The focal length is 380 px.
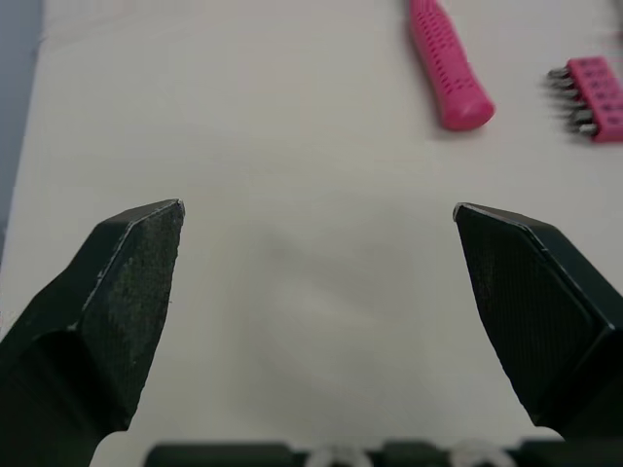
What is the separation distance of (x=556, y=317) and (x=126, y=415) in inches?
2.96

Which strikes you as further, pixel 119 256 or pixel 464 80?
pixel 464 80

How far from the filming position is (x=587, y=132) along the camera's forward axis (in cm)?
17.2

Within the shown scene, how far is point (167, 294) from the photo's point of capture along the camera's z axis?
86 mm

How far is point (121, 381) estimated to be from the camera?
63mm

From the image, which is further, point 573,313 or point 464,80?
point 464,80

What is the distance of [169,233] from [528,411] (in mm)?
83

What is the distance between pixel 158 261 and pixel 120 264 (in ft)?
0.055

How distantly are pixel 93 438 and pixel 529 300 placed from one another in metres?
0.080

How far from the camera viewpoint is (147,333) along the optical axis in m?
0.073

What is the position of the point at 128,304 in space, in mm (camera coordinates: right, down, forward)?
(-32, 12, 66)

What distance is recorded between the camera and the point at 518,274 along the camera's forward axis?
7.1 centimetres

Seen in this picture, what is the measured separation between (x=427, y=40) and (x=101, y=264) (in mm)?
210

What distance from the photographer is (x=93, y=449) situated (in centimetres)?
6.4

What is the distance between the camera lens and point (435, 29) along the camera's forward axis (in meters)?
0.210

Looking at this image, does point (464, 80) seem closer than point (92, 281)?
No

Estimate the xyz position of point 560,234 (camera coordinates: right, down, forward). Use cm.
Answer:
(4.6, 0.0, 7.0)

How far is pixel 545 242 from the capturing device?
0.068m

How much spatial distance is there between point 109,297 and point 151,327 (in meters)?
0.017

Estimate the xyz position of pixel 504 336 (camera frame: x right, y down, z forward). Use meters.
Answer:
(0.039, 0.021, 0.075)

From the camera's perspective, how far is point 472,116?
0.177 metres
